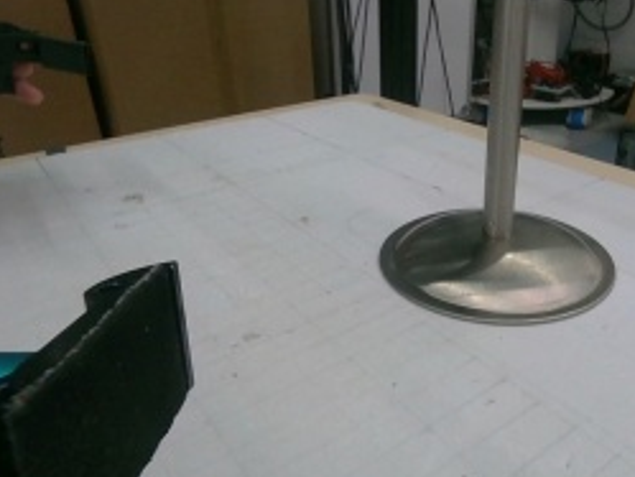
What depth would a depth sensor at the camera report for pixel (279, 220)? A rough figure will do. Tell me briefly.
Close to 0.4m.
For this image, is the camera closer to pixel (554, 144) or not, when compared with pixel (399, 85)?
Nope.
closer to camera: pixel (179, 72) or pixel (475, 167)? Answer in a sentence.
It looks like pixel (475, 167) is nearer.
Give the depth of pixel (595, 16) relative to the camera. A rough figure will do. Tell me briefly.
Somewhere near 3.1m.
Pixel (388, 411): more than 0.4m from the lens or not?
Nope.
